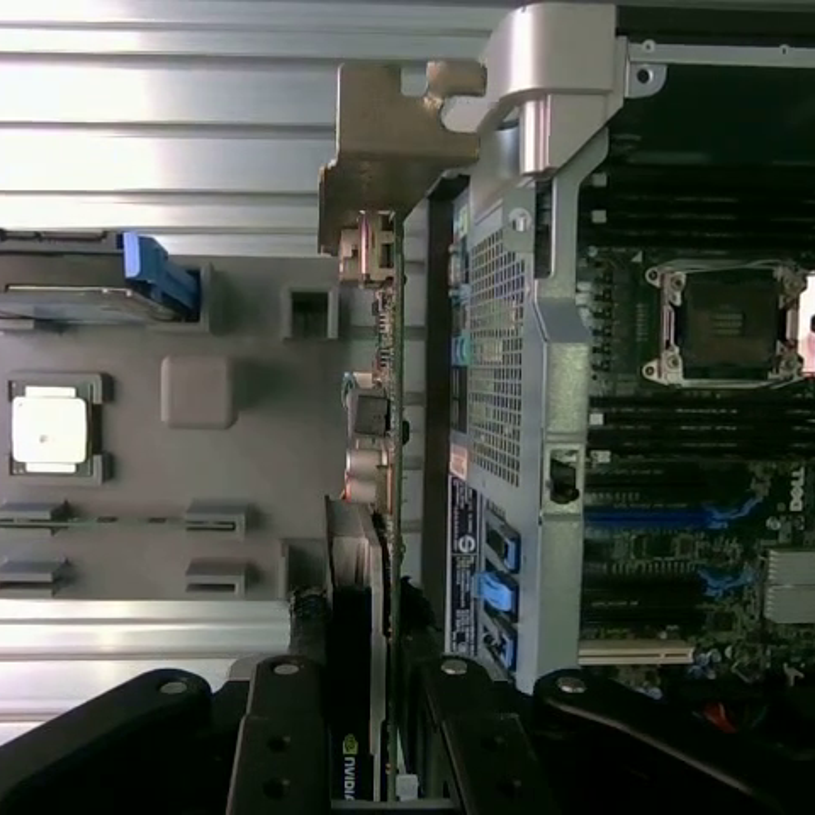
Is the CPU socket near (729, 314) under 4.4 cm across? Answer in JSON.
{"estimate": false}
To put the CPU socket where the metal bracket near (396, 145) is, should it go right or left in the photo? Answer in JSON.
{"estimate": "left"}
depth relative to the camera, the CPU socket vs the metal bracket: farther or closer? Answer in JSON.
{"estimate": "farther"}
